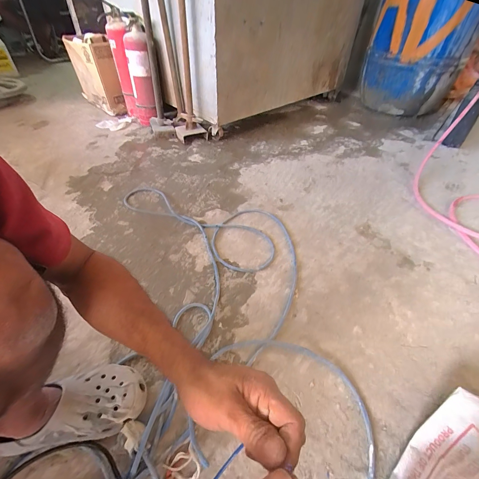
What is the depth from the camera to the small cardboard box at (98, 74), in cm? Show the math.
Edge pixels: (84, 34), (115, 116)
Physical size parallel to the image plane ≈ 46.2 cm
Size in the image = √((115 - 84)² + (116 - 34)²) = 88 px
Focal length ≈ 250 px
Depth = focal length · physical size / size in the image = 250 · 46.2 / 88 = 131.2 cm
